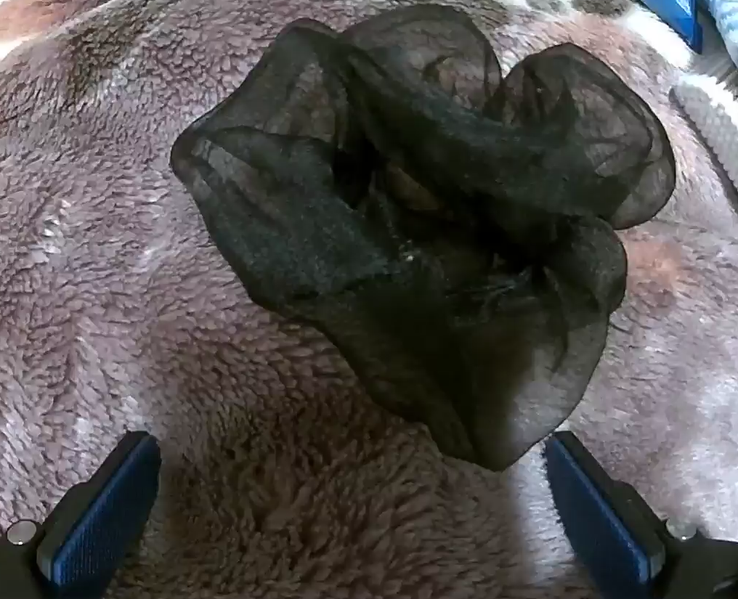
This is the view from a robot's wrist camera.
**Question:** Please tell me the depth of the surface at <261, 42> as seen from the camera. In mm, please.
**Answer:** About 120 mm from the camera.

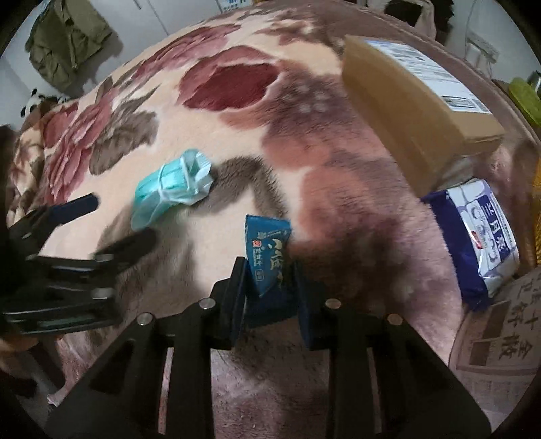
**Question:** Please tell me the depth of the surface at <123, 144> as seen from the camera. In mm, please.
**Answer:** About 272 mm from the camera.

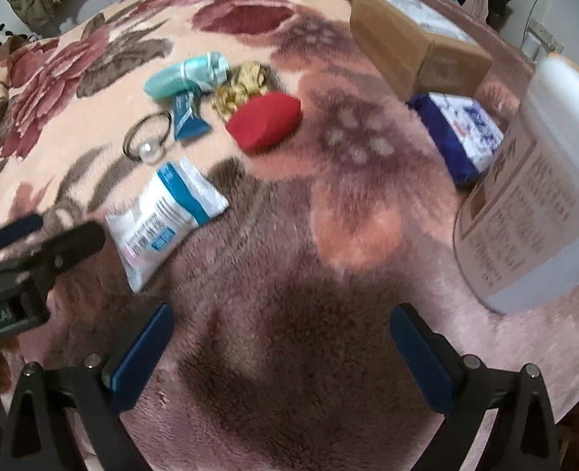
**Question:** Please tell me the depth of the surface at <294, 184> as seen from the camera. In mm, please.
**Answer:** About 177 mm from the camera.

